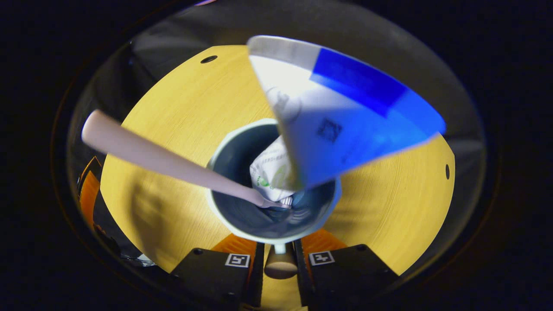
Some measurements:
1. Would the point at (377, 217) be more than 30 centimetres from the camera in this shot? Return a boolean.
False
2. What's the z-distance of the point at (348, 186) from the camera? Reply in plain English.
The scene depth at the point at (348, 186) is 20.9 centimetres.
3. The point at (345, 219) — depth? Reply in plain English.
The range from the camera to the point at (345, 219) is 19.3 centimetres.
4. Estimate the real-world distance between the point at (224, 77) and the point at (179, 147). Reply in plain English.
Taking depth into account, the point at (224, 77) and the point at (179, 147) are 22.5 centimetres apart.
5. Tell me how far into the scene the point at (179, 147) sits, measured from the camera. Reply in plain English.
The camera is separated from the point at (179, 147) by 23.3 centimetres.
6. I'm wondering how far the point at (345, 219) is from the point at (377, 217). Reply in plain English.
The point at (377, 217) and the point at (345, 219) sit about 7.5 centimetres from each other.
7. Work out how far the point at (193, 227) is from the camera's viewpoint. Reply in plain English.
The range from the camera to the point at (193, 227) is 19.4 centimetres.
8. I'd like the distance from the camera to the point at (169, 223). Reply in plain English.
From where the picture was taken, the point at (169, 223) is about 19.3 centimetres away.
